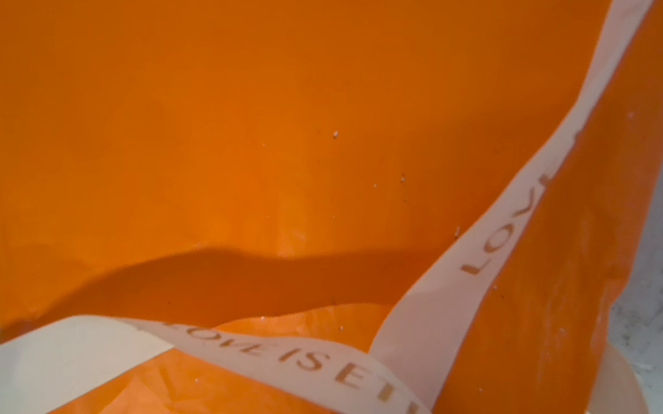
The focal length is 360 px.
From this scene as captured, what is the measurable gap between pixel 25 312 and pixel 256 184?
9.2 cm

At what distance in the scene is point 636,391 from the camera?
0.105 meters

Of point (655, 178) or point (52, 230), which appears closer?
point (655, 178)

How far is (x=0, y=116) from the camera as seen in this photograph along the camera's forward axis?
0.132 m

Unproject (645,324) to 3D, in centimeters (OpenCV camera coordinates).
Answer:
(10.0, 3.5, 10.5)

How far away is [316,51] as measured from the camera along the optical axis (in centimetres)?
11.1

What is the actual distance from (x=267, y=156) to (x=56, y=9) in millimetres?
80

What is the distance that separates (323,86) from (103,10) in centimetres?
7.2

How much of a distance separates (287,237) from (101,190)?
0.214 ft

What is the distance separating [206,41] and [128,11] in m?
0.026

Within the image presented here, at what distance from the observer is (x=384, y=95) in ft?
0.357

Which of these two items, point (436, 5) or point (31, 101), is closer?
point (436, 5)

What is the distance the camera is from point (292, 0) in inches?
4.36

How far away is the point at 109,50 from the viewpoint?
123mm

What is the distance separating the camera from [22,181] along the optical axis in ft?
0.434

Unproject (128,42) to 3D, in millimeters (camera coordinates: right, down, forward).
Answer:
(-63, -48, 122)

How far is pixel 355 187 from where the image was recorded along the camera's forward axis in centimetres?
11.3

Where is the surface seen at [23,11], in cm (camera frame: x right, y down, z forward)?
(-9.7, -5.8, 12.7)

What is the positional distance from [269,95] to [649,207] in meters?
0.122

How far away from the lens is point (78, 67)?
0.126 meters
